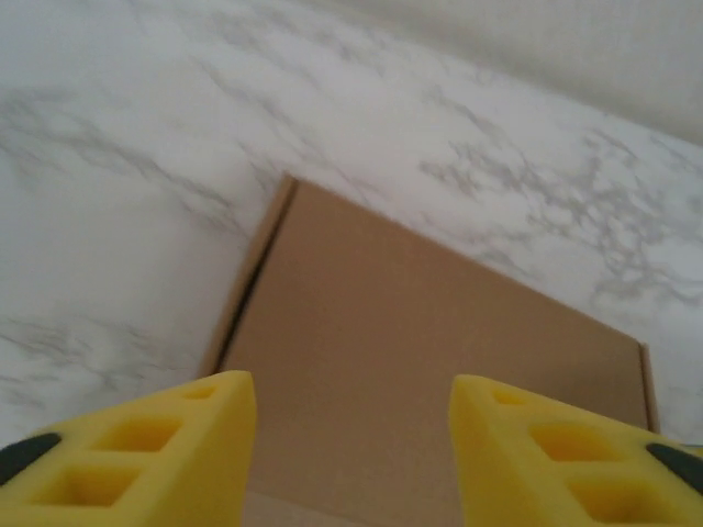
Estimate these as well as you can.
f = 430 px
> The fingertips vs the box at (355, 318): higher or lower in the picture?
lower
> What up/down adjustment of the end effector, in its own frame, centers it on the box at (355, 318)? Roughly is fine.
down 7 centimetres
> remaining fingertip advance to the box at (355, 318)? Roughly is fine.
12 centimetres
